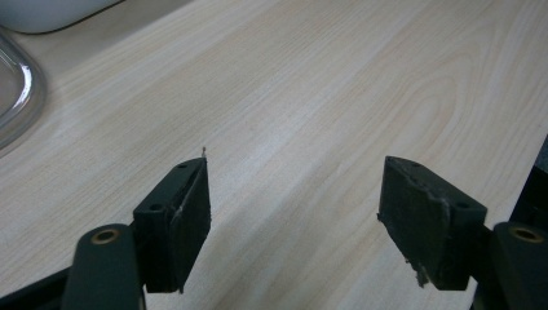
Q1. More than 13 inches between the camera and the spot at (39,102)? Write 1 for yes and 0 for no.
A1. 0

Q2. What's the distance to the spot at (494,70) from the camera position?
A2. 7.5 inches

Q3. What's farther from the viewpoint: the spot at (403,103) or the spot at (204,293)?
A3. the spot at (403,103)

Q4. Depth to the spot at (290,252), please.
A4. 4.9 inches

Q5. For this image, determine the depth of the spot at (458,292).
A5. 4.2 inches

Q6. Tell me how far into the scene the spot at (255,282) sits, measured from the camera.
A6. 4.6 inches

